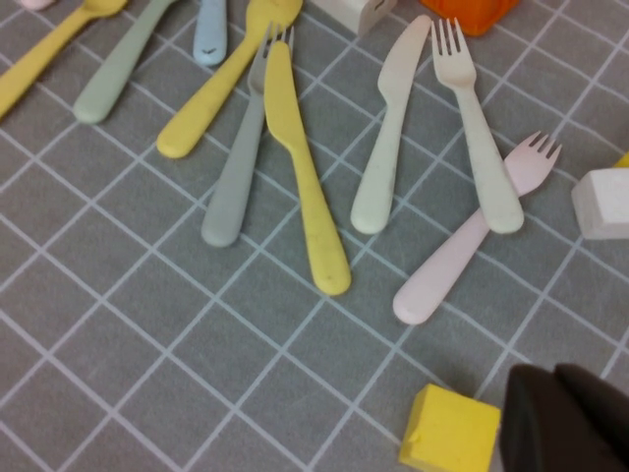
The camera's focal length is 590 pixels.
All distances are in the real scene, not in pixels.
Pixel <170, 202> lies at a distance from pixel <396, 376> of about 164 millimeters.
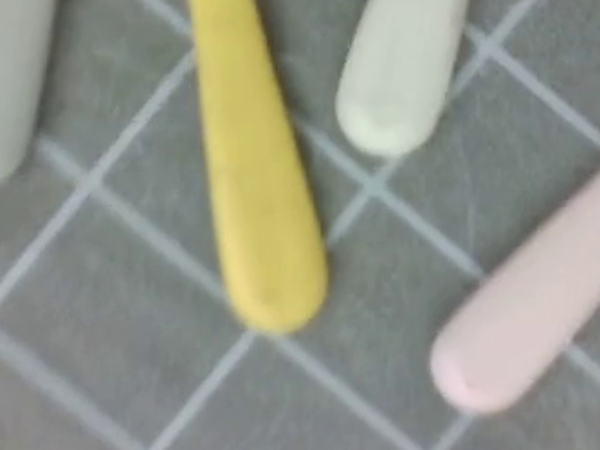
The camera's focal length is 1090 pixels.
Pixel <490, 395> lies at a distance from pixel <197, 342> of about 63 millimeters.
